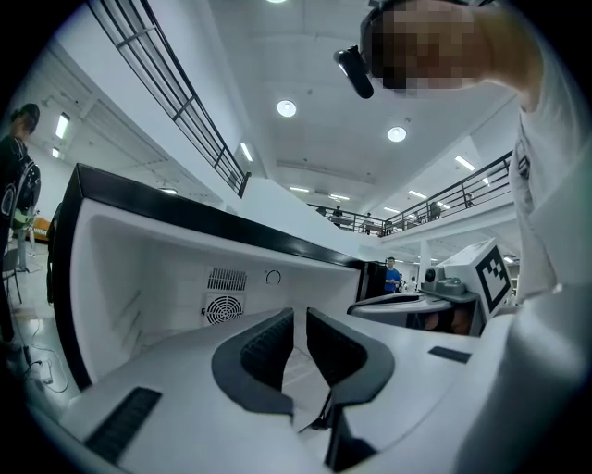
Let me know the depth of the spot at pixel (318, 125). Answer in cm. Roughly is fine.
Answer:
337 centimeters
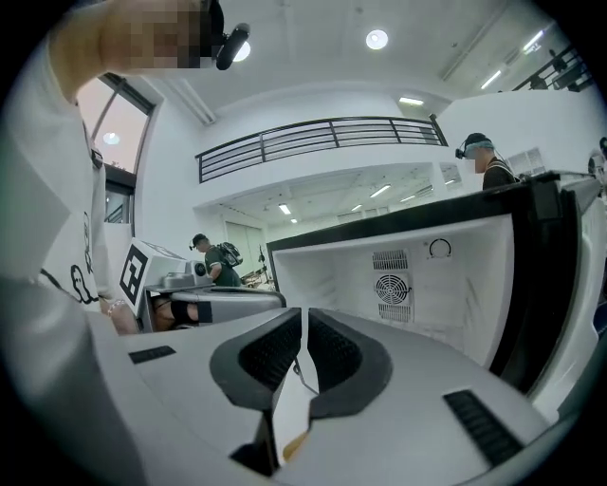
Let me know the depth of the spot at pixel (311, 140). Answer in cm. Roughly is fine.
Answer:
260 centimeters
